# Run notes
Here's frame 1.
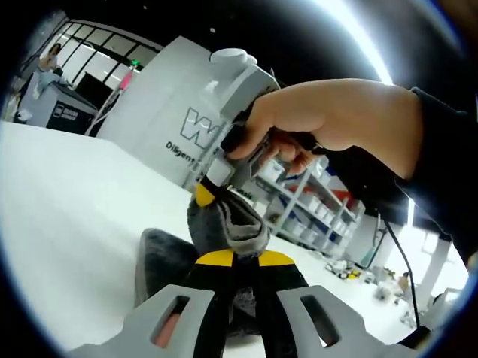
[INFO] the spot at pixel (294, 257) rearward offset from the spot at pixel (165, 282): 23.1 inches.
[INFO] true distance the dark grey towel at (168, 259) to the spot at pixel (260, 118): 7.9 inches.
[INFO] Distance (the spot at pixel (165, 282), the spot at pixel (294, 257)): 29.5 inches.
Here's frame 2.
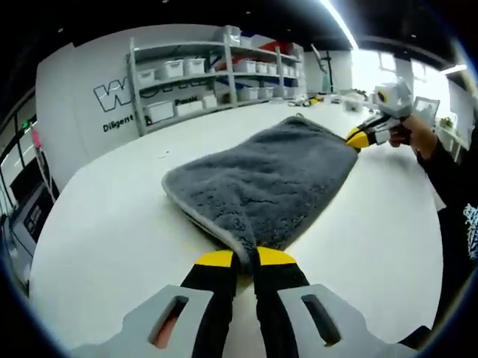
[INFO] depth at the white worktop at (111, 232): 6.2 inches.
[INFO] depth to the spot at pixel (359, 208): 5.6 inches.
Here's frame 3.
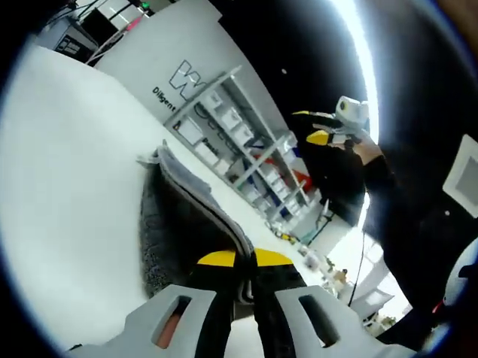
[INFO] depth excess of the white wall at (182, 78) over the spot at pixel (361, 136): 71.8 inches.
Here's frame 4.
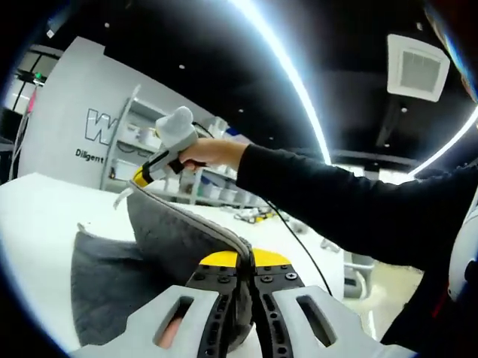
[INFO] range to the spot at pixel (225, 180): 165.1 inches.
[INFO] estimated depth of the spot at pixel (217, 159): 12.4 inches.
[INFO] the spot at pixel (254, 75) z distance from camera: 87.4 inches.
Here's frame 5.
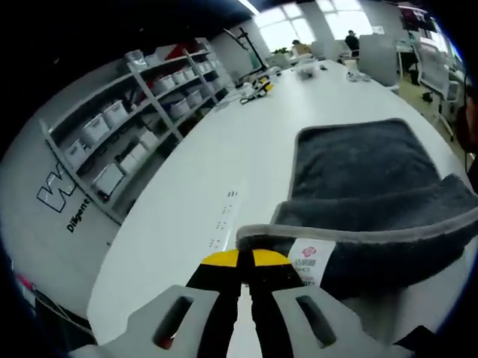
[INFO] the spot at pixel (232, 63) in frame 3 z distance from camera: 93.2 inches.
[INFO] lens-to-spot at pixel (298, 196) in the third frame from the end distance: 181.2 inches.
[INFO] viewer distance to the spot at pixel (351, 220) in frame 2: 5.2 inches.
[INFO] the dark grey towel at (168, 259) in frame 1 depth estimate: 7.0 inches.
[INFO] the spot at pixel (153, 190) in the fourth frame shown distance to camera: 85.9 inches.
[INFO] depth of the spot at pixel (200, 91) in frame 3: 93.8 inches.
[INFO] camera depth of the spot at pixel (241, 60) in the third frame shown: 94.9 inches.
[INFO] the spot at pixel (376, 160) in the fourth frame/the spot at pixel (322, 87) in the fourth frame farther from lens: The spot at pixel (376, 160) in the fourth frame.
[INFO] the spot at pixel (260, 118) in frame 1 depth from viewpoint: 5.2 inches.
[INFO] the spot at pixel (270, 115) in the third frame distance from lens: 130.3 inches.
